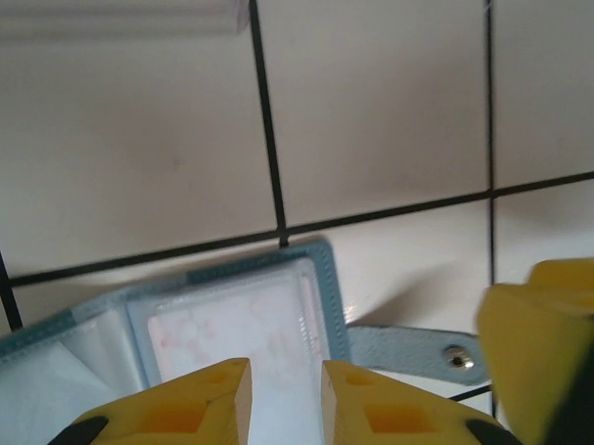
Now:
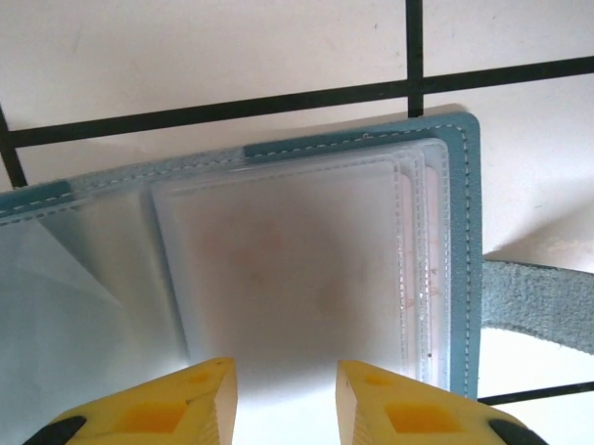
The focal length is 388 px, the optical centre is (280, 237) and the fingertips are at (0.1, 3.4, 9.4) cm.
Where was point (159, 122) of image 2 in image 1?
[118, 263]
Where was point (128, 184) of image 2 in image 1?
[110, 306]
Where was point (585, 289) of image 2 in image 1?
[407, 337]
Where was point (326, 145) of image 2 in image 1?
[239, 267]
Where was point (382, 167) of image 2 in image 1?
[277, 278]
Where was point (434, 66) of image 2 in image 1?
[293, 220]
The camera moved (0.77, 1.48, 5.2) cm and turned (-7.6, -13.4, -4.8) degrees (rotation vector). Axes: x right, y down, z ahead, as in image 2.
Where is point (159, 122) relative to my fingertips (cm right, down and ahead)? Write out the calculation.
In image 1: (118, 263)
Lens distortion: small
Corrected for the turn = (118, 263) rotated by (7.6, 13.4, 4.8) degrees = (217, 202)
Disparity in y = 202 - 122 = 80 px
Pixels from centre = 202 - 237 = -35 px
Depth = (focal length * move down - pixels from centre * move ahead) / disparity = (388 * 1.48 - (-35) * 5.2) / 80 = (574.24 - (-182)) / 80 = 756.24 / 80 = 9.5 cm
Right of the camera = (x - centre x) * depth / focal length = (159 - 280) * 9.5 / 388 = -3.0 cm
Down from the camera = (y - centre y) * depth / focal length = (122 - 237) * 9.5 / 388 = -2.8 cm
From the fingertips = (right, down, depth) - fingertips = (-3.0, -2.8, 9.5) - (0.1, 3.4, 9.4) = (-3.1, -6.2, 0.1) cm
Between the fingers? no
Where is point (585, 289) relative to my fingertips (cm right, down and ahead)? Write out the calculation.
In image 1: (407, 337)
Lens distortion: small
Corrected for the turn = (407, 337) rotated by (7.6, 13.4, 4.8) degrees = (505, 306)
Disparity in x = 505 - 585 = -80 px
Pixels from centre = 505 - 280 = 225 px
Depth = (focal length * move right - pixels from centre * move ahead) / disparity = (388 * 0.77 - 225 * 5.2) / (-80) = (298.76 - 1170) / (-80) = -871.24 / (-80) = 10.9 cm
Right of the camera = (x - centre x) * depth / focal length = (585 - 280) * 10.9 / 388 = 8.6 cm
Down from the camera = (y - centre y) * depth / focal length = (289 - 237) * 10.9 / 388 = 1.5 cm
From the fingertips = (right, down, depth) - fingertips = (8.6, 1.5, 10.9) - (0.1, 3.4, 9.4) = (8.5, -1.9, 1.5) cm
Between the fingers? no
